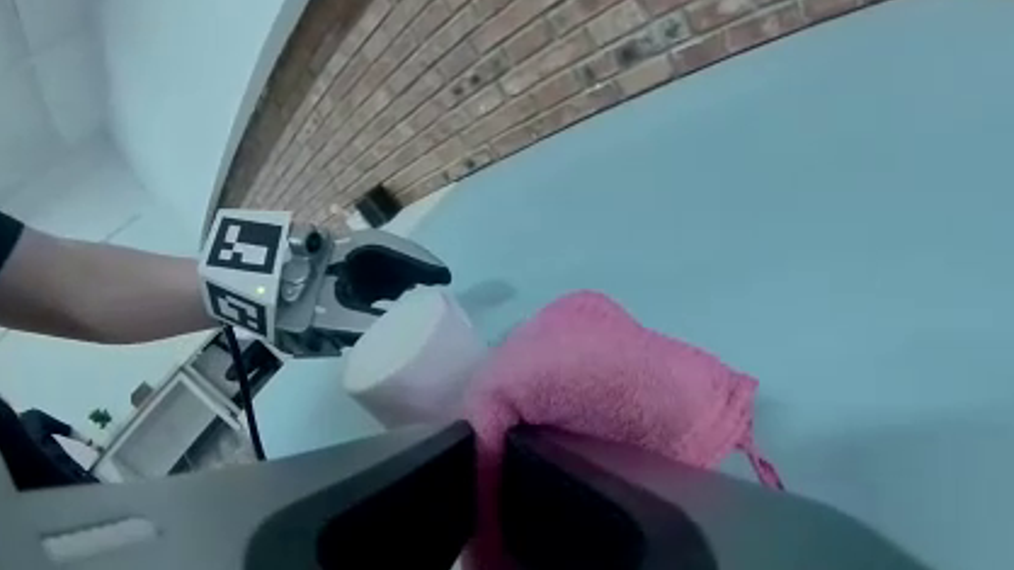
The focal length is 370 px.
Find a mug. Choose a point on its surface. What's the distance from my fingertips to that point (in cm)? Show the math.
Where the fingertips would meet: at (473, 420), depth ≈ 10.7 cm
Mug: at (418, 360), depth ≈ 19.3 cm
Ahead = object depth - fingertip depth = 19.3 - 10.7 = 8.6 cm
Right of the fingertips ≈ -3.6 cm
Down from the fingertips ≈ 0.9 cm
Total distance = √(ahead² + right² + down²) = √(8.6² + (-3.6)² + 0.9²) = 9.4 cm
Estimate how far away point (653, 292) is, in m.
0.24
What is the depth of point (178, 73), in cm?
112.2
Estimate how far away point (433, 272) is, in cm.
32.4
